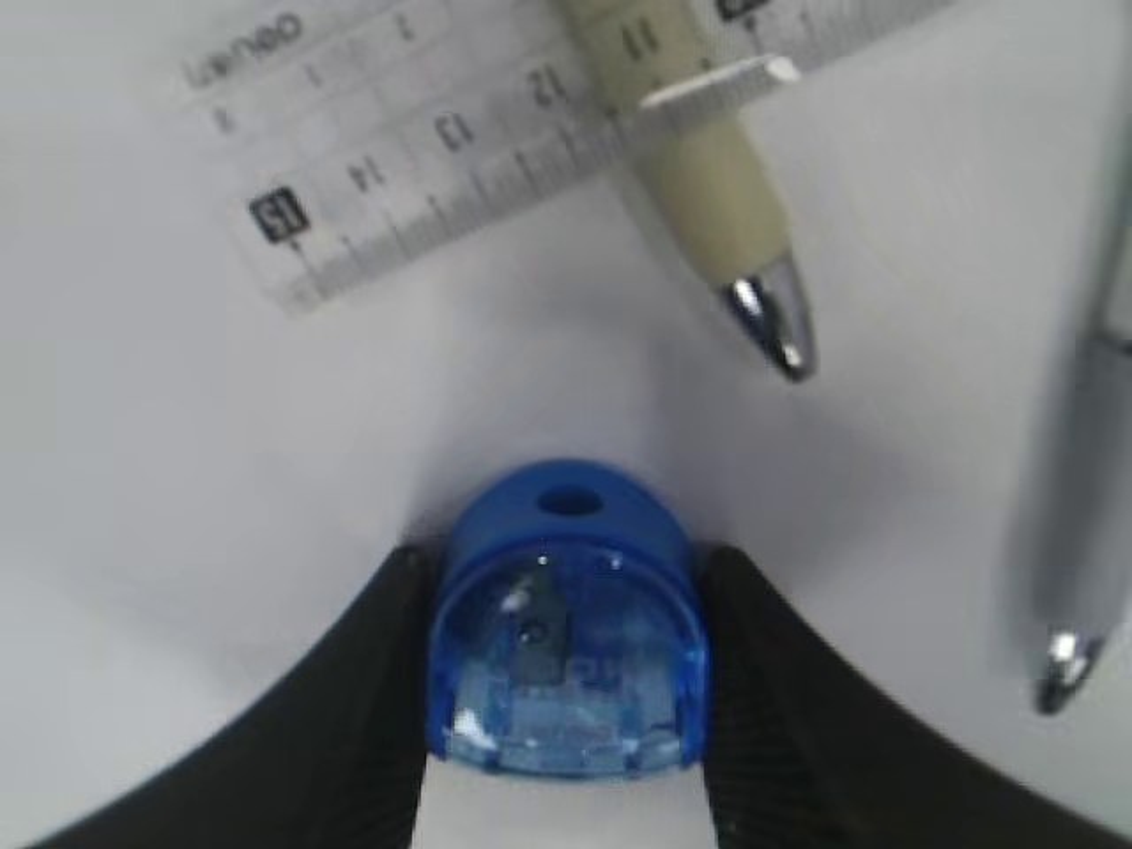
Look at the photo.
the blue pencil sharpener at (566,619) - width ... 3.1cm
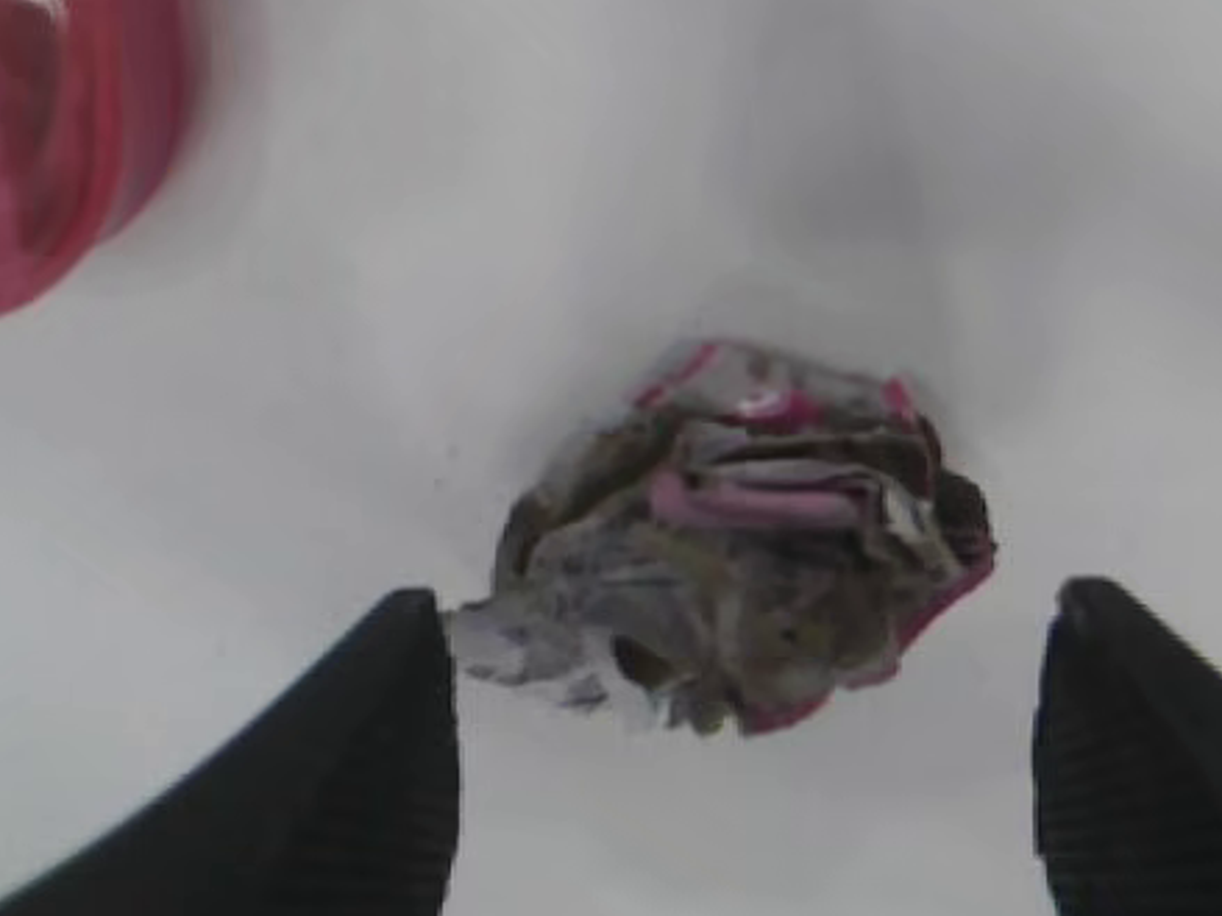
the paper wad at (727,533) - width ... 4.8cm
